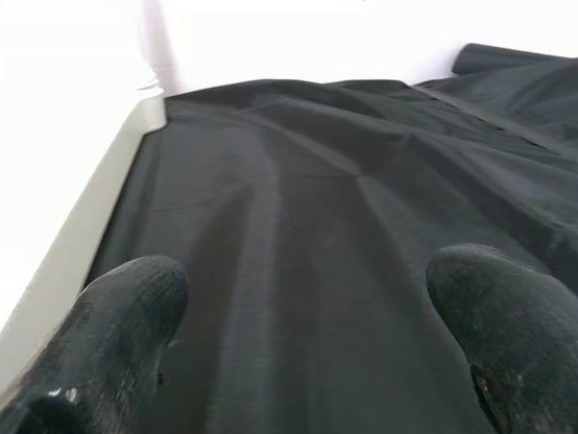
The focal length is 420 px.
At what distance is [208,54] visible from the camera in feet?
1.634

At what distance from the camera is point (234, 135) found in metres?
0.359

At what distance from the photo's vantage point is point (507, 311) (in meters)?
0.074

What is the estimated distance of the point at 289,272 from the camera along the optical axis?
0.657 ft

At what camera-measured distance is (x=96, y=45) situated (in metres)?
0.468

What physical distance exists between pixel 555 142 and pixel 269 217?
0.241m

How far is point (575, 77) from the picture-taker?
41.6 cm

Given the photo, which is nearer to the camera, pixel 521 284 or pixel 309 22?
pixel 521 284

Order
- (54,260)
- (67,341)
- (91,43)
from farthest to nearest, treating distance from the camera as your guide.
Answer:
(91,43), (54,260), (67,341)

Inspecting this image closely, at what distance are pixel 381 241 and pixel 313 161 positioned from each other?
0.104 m

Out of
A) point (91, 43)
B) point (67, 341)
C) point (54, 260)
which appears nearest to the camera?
point (67, 341)

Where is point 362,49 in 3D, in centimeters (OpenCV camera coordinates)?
(9.1, -20.9, 53.3)

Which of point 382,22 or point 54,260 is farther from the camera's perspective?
point 382,22

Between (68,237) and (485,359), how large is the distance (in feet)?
0.585

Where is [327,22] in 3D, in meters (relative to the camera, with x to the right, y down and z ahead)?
(0.045, -0.234, 0.514)

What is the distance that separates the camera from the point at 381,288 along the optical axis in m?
0.191

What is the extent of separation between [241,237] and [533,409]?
174 millimetres

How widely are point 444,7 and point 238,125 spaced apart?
1.094 ft

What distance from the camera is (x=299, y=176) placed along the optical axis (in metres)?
0.283

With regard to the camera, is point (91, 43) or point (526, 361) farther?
point (91, 43)

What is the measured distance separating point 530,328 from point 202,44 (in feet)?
1.631

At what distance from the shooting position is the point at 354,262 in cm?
20.7

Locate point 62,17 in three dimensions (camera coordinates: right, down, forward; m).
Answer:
(-0.247, -0.217, 0.451)
